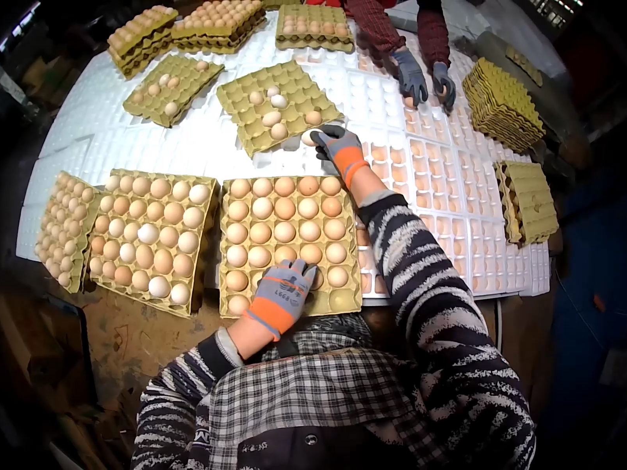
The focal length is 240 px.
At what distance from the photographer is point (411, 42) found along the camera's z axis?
791 millimetres

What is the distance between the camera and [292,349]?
1.238 ft

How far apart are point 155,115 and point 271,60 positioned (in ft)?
1.432

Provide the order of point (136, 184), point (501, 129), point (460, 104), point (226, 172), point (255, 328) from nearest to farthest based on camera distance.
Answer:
point (255, 328) < point (136, 184) < point (226, 172) < point (501, 129) < point (460, 104)

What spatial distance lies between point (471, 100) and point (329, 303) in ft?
3.059

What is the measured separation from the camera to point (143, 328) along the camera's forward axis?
1143 millimetres

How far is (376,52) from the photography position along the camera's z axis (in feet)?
2.435

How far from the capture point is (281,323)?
341 mm

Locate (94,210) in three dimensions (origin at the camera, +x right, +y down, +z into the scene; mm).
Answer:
(-557, -60, 417)

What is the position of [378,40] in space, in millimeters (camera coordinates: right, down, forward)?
(208, -606, 550)

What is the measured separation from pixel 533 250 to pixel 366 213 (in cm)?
82.3

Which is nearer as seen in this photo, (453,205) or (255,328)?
(255,328)

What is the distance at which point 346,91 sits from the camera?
0.673 metres

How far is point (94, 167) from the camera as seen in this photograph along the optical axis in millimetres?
539

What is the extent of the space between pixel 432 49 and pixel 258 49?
0.653m

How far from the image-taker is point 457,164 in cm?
65.2

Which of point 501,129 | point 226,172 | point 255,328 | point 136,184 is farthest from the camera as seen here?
point 501,129

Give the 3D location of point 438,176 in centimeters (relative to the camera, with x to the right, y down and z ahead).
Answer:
(38.4, -17.7, 65.2)

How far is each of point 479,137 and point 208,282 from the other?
1023 mm

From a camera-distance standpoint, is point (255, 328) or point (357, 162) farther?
point (357, 162)

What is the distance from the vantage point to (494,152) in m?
0.712

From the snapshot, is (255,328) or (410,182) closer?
(255,328)

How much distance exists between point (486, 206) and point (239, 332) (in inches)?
31.61
